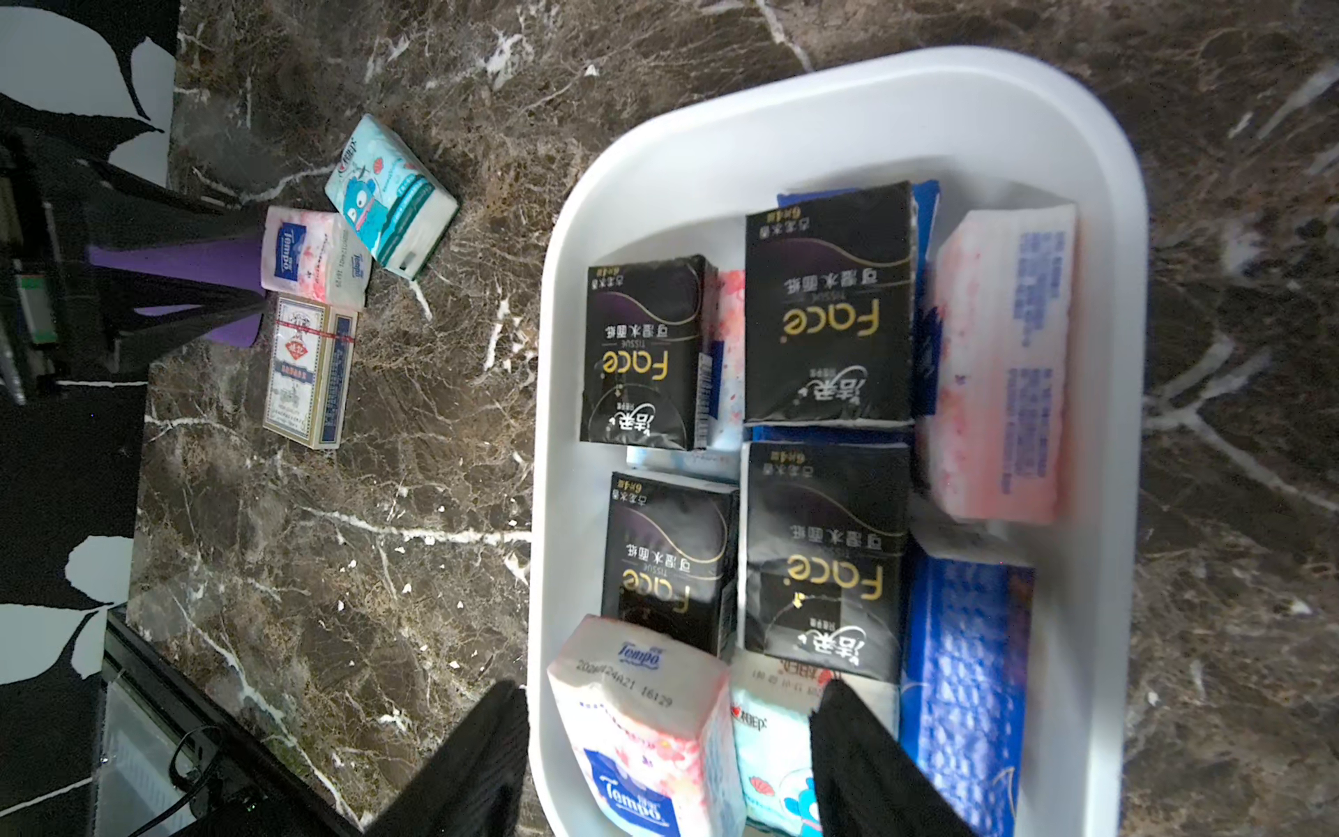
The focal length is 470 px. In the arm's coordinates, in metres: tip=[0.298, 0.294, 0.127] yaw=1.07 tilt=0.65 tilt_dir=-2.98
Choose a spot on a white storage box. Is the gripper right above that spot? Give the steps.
White storage box: pixel (983, 120)
Spot straight below the gripper: (746, 608)
Gap right in the image: about 0.065 m
Gap up in the image: about 0.128 m
Image right, in the arm's axes = (cos(yaw), sin(yaw)) = (cos(1.07), sin(1.07)) = (0.480, 0.877)
Image up, in the arm's axes = (-sin(yaw), cos(yaw)) = (-0.877, 0.480)
Move = gap right * image right + gap up * image up = 0.065 * (0.480, 0.877) + 0.128 * (-0.877, 0.480) = (-0.081, 0.118) m
Target = tip + move = (0.298, 0.294) + (-0.081, 0.118) = (0.217, 0.412) m
Length of the move = sqrt((-0.081)^2 + 0.118^2) = 0.143 m
Lined up (within 0.02 m)? 0.143 >= 0.02, so no
